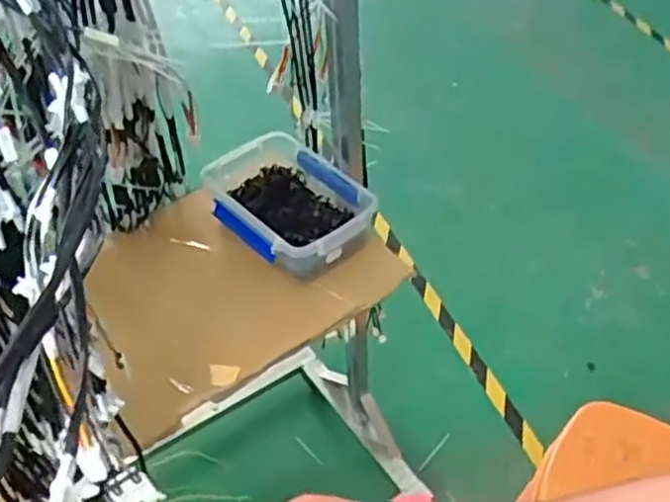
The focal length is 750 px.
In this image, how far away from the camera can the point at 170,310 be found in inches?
43.96

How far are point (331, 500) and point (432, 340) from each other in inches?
56.15

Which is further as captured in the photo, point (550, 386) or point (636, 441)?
point (550, 386)

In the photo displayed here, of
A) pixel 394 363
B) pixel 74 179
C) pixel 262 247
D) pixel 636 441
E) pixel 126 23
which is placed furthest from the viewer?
pixel 394 363

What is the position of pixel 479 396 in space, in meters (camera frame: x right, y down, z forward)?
(0.343, 0.346, 1.761)

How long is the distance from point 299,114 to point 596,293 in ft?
3.931

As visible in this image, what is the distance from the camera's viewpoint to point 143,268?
1.135 meters

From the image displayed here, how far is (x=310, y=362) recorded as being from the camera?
1.742 m

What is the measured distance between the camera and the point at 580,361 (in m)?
1.794

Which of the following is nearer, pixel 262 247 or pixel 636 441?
pixel 262 247

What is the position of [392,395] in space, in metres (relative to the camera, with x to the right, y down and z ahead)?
(0.126, 0.317, 1.630)

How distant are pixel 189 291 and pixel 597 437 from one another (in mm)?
694

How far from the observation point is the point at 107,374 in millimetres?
844

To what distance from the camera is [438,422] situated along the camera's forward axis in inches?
64.19

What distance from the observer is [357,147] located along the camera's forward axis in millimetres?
1169

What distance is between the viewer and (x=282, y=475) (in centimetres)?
168.2

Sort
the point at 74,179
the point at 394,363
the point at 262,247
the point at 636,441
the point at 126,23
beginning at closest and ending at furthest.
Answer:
the point at 74,179 < the point at 126,23 < the point at 262,247 < the point at 636,441 < the point at 394,363

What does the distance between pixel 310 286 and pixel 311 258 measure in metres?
0.051

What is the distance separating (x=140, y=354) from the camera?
43.02 inches

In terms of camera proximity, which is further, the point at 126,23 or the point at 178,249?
the point at 178,249

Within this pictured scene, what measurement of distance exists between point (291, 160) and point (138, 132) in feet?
0.822

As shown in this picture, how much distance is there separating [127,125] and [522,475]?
3.763ft

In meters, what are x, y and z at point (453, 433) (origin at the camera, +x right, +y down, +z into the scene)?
(0.261, 0.401, 1.634)
